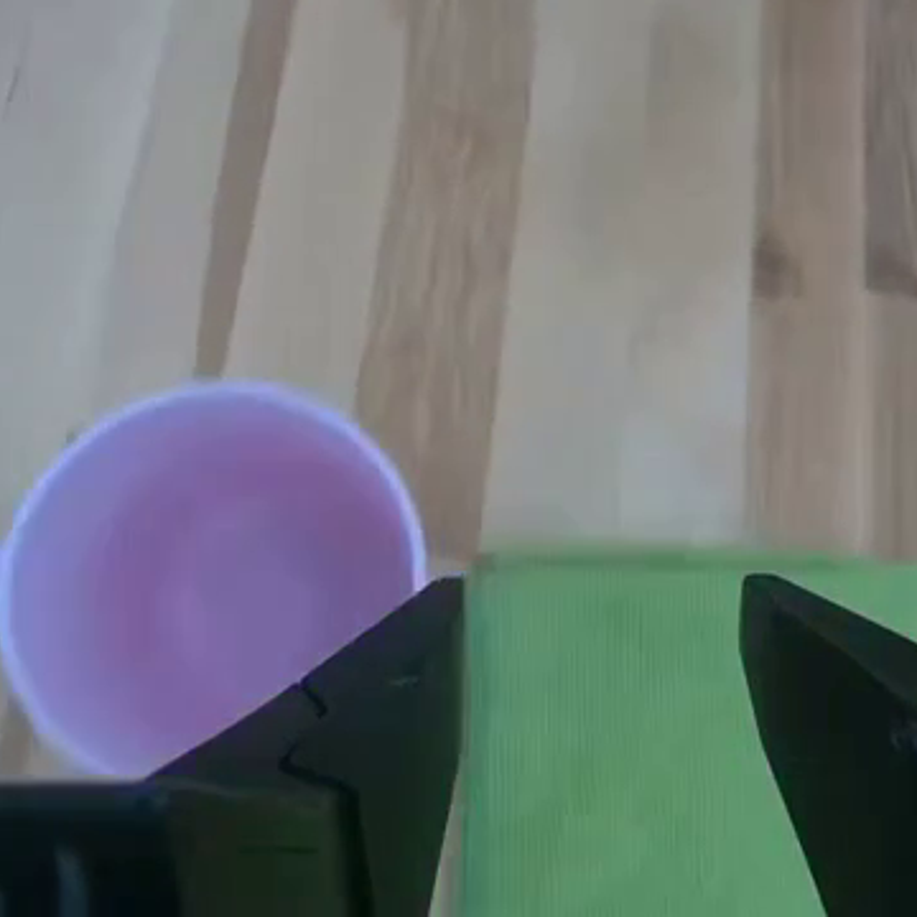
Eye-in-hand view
The lateral correction needed for the folded green cloth near x=638, y=727 is to the right.
In the wrist camera image, the vertical offset of the folded green cloth near x=638, y=727 from the gripper's pointing line is 10.7 centimetres down.
From the fingertips, the distance to the pink mug near x=205, y=574 comes to 18.6 centimetres.
The forward distance from the fingertips along the tool axis to the folded green cloth near x=638, y=727 is 11.0 centimetres.
